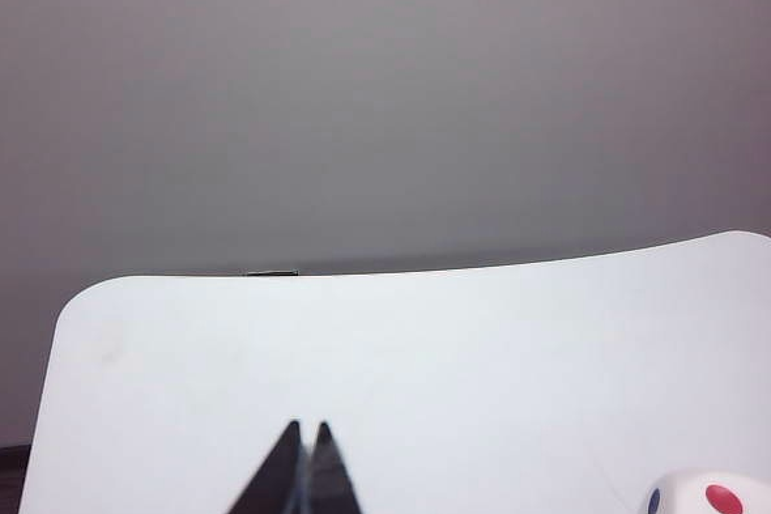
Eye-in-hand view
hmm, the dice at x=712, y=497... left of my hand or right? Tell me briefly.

Right for the dice at x=712, y=497.

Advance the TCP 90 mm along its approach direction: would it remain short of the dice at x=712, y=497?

Yep

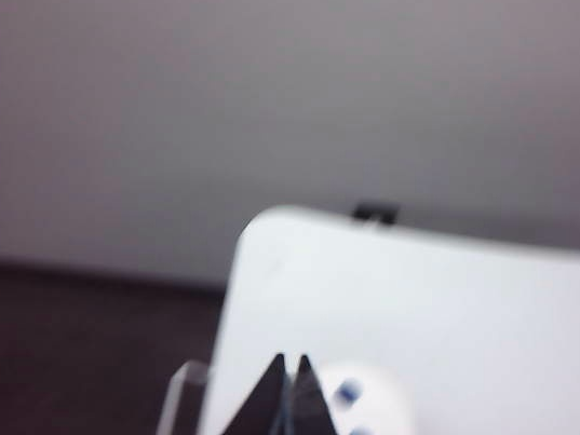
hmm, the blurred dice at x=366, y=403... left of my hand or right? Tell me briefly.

Right for the blurred dice at x=366, y=403.

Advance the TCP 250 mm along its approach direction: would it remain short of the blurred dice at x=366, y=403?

Nope

